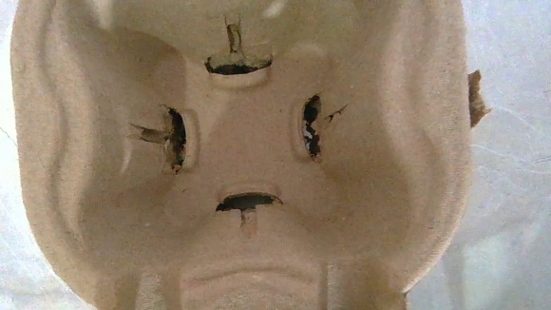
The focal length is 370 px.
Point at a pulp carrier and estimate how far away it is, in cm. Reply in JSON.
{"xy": [247, 117], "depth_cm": 12.6}
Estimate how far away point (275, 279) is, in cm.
8.6
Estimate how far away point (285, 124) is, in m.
0.125
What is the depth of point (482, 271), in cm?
15.8
